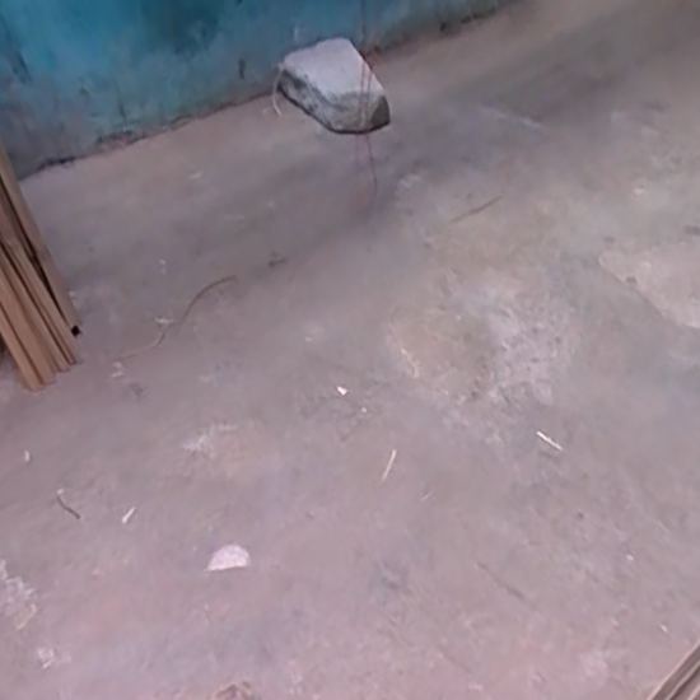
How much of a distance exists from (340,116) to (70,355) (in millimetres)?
622

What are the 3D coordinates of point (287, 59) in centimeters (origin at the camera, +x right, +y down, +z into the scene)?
(-11.2, -51.7, 132.6)

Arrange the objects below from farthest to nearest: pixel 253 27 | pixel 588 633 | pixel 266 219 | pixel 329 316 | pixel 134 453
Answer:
pixel 253 27 → pixel 266 219 → pixel 329 316 → pixel 134 453 → pixel 588 633

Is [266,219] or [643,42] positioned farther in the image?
[643,42]

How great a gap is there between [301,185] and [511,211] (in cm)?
32.1

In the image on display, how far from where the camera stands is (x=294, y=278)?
1000 mm

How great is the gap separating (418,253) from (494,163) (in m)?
0.281

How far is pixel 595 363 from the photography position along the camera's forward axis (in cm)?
89.1

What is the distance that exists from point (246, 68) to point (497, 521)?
0.928m

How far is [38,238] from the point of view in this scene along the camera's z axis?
0.904 m

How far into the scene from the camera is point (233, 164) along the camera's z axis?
3.985ft

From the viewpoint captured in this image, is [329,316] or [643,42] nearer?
[329,316]

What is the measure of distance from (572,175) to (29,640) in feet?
3.248

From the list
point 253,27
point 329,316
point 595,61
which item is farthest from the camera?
point 595,61

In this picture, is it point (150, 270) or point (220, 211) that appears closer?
point (150, 270)

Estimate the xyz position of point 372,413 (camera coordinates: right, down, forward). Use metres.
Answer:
(0.025, 0.070, 0.835)

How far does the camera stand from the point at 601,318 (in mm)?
950

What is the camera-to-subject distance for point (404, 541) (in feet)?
2.383

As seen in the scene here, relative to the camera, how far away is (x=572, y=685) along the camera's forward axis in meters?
0.622

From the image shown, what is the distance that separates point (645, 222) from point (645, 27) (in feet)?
2.129

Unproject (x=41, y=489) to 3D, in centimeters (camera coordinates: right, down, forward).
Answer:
(-31.2, 14.1, 75.4)

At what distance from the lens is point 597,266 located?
1.025 meters

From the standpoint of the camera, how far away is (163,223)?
3.573ft
